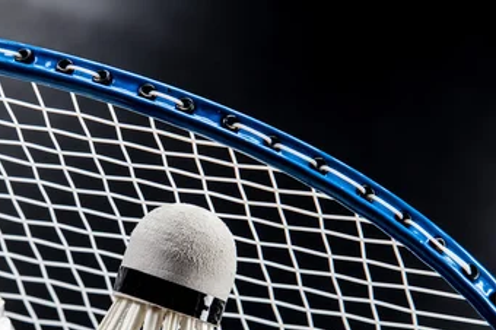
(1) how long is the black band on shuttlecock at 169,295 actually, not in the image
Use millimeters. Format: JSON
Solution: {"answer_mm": 24}
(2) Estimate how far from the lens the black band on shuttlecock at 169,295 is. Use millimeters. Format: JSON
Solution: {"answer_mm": 303}
